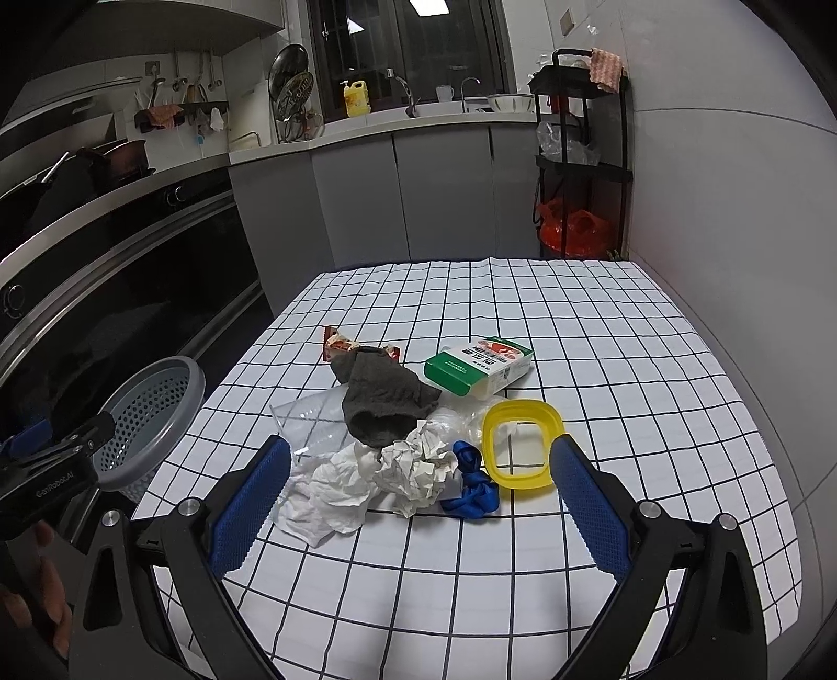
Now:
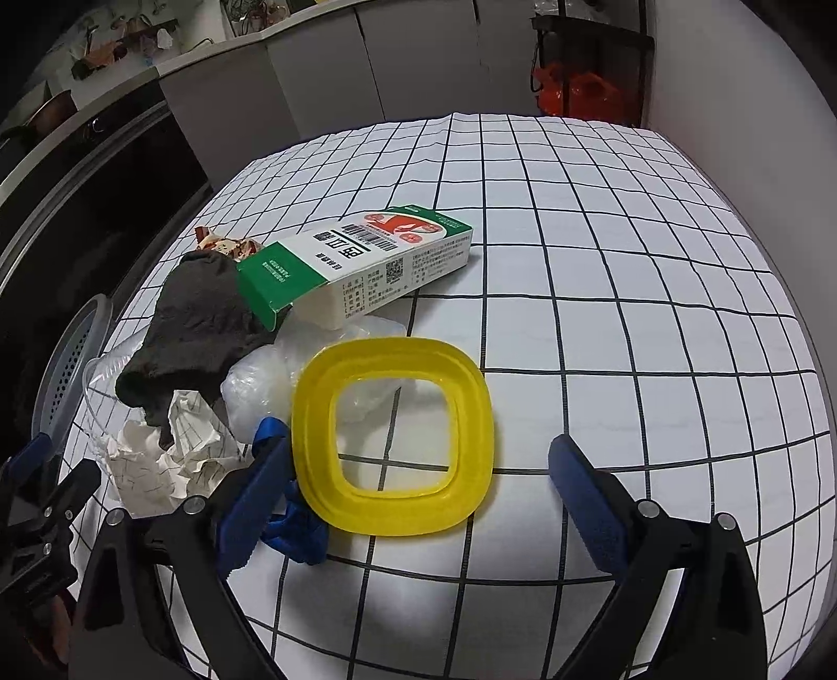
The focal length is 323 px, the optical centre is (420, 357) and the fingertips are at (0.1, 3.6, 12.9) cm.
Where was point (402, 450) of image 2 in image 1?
[517, 460]
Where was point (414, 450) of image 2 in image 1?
[523, 459]
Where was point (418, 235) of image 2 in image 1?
[512, 355]
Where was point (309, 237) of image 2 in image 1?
[460, 352]
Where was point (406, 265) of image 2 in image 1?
[510, 370]
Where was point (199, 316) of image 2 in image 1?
[384, 388]
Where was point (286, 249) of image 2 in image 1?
[453, 356]
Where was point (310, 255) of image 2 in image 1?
[470, 361]
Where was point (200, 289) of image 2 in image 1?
[382, 372]
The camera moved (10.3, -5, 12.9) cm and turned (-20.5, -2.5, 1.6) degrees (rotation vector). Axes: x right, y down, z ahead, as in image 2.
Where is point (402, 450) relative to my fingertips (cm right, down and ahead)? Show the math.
Same point in image 1: (517, 460)
Lens distortion: too large to triangulate
Estimated depth ≈ 13.6 cm
Right of the camera ≈ -0.8 cm
Down from the camera ≈ 4.1 cm
Offset = (right, down, depth) - fingertips = (-0.8, 4.1, 13.6) - (0.1, 3.6, 12.9) = (-0.9, 0.5, 0.7) cm
If I closed now, would that point be between the fingertips? maybe
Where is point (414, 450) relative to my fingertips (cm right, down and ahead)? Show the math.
Same point in image 1: (523, 459)
Lens distortion: too large to triangulate
Estimated depth ≈ 13.6 cm
Right of the camera = (x - centre x) × depth / focal length = (414 - 420) × 13.6 / 323 = -0.3 cm
Down from the camera = (y - centre y) × depth / focal length = (450 - 357) × 13.6 / 323 = 3.9 cm
Offset = (right, down, depth) - fingertips = (-0.3, 3.9, 13.6) - (0.1, 3.6, 12.9) = (-0.4, 0.3, 0.7) cm
If I closed now, would that point be between the fingertips? maybe
